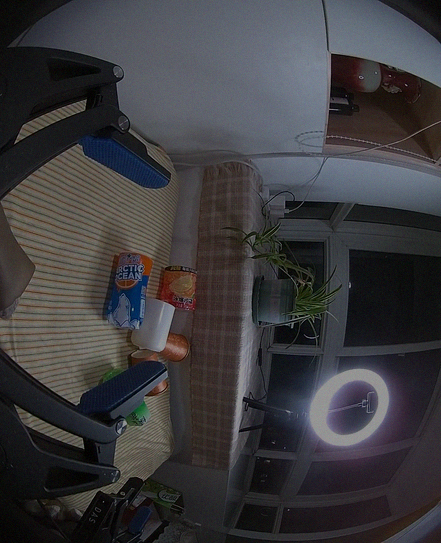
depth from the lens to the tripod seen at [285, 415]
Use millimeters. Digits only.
502

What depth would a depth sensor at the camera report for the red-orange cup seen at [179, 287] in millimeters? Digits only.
448

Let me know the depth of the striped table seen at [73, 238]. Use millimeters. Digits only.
248

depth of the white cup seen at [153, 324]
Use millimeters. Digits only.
364

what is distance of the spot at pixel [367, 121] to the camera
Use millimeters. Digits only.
370

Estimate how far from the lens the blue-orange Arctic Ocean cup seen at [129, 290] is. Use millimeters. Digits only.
311

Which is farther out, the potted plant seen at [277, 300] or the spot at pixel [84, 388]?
potted plant seen at [277, 300]

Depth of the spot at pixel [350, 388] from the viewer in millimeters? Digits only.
483

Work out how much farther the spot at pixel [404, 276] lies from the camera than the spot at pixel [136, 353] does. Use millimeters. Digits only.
596

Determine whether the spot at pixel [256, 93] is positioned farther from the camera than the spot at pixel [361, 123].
No

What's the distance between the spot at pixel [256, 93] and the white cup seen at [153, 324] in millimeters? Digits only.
479

